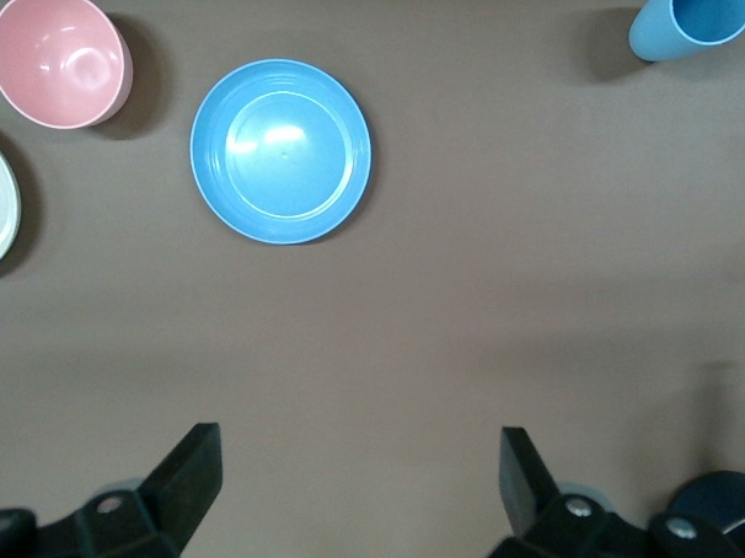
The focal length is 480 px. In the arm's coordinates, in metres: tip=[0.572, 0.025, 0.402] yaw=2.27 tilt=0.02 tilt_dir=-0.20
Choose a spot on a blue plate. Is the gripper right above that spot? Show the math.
Blue plate: pixel (279, 134)
Going straight down, the gripper lands at: (390, 271)
Error right in the image ~ -0.121 m
Error up in the image ~ 0.157 m
Image right, in the arm's axes = (cos(yaw), sin(yaw)) = (cos(2.27), sin(2.27)) = (-0.644, 0.765)
Image up, in the arm's axes = (-sin(yaw), cos(yaw)) = (-0.765, -0.644)
Move = error right * image right + error up * image up = -0.121 * (-0.644, 0.765) + 0.157 * (-0.765, -0.644) = (-0.042, -0.194) m
Goal = tip + move = (0.572, 0.025) + (-0.042, -0.194) = (0.530, -0.169) m
Distance to move = sqrt((-0.042)**2 + (-0.194)**2) = 0.198 m
Lined up (within 0.02 m)? 0.198 >= 0.02, so no
